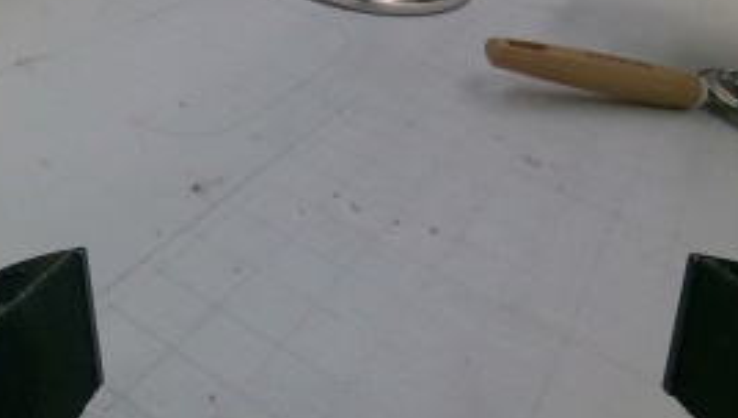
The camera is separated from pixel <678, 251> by 244 millimeters.
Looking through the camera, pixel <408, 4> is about 377 millimeters away.
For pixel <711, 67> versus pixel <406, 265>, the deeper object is pixel <711, 67>.
